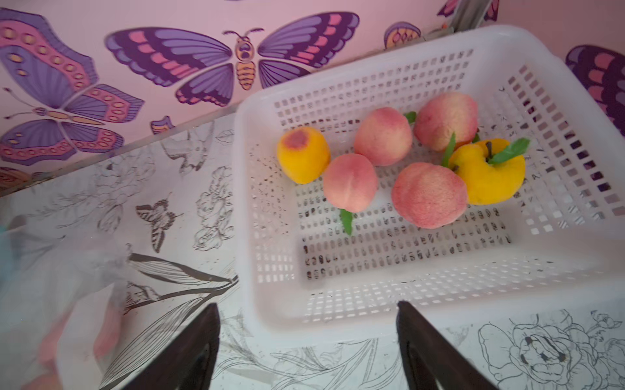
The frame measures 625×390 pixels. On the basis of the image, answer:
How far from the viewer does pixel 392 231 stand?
0.959ft

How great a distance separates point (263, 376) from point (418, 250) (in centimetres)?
24.2

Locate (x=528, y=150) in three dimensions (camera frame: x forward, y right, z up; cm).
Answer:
(25.3, 25.6, 4.4)

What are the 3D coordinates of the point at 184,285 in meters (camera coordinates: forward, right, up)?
(0.321, -0.179, -0.129)

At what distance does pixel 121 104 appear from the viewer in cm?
38.3

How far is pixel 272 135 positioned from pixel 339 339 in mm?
236

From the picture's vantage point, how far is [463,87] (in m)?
0.29

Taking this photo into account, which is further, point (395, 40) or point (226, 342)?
point (395, 40)

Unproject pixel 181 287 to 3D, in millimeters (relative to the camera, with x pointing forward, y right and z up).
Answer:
(321, -184, -132)

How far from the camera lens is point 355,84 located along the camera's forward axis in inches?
10.51

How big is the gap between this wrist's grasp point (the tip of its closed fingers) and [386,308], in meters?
0.13

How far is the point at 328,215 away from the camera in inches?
12.39

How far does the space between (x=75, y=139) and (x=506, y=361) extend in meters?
0.73

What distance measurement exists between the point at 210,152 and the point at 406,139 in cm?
32.0

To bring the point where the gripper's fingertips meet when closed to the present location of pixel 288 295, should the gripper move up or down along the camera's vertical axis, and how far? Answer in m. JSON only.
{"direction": "down", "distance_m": 0.057}

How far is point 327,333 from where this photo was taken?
0.18 metres

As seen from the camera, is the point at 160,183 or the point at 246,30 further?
the point at 160,183

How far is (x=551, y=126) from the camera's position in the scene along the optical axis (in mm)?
231

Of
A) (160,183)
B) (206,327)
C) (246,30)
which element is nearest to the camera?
(206,327)

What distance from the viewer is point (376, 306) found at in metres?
0.20

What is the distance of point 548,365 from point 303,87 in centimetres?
38.5

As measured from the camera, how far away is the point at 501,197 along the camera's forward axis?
0.782ft

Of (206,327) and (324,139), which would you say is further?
(324,139)

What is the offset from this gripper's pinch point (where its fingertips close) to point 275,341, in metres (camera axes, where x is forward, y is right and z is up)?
(0.088, -0.027, -0.067)

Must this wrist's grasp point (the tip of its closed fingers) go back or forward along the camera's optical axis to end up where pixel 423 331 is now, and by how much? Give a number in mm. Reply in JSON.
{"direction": "back", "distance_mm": 20}

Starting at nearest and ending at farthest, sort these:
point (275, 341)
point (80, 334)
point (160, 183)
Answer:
point (275, 341) → point (80, 334) → point (160, 183)

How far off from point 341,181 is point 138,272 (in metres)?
0.34
